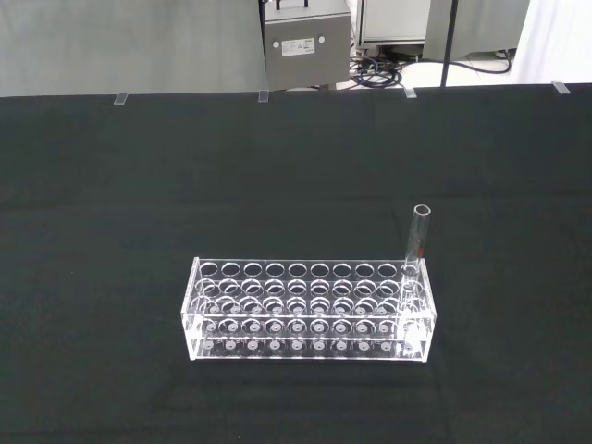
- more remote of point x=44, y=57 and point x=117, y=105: Point x=44, y=57
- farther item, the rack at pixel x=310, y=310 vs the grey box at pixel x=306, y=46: The grey box
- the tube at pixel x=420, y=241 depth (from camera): 56.1 centimetres
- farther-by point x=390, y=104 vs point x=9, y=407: 45.2 centimetres
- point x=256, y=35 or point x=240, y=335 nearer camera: Point x=240, y=335
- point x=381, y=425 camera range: 54.1 centimetres
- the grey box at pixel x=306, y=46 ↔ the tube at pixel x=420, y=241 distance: 140.6 centimetres
